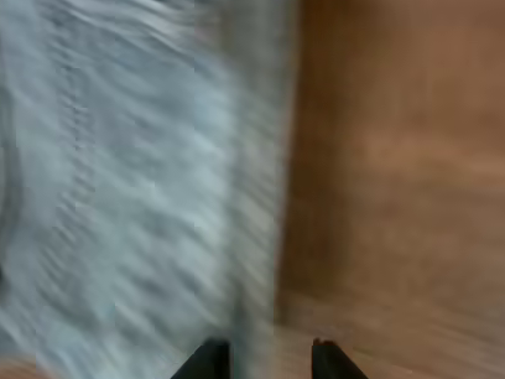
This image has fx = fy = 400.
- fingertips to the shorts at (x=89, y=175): 91 mm left, 4 mm up and 117 mm forward.
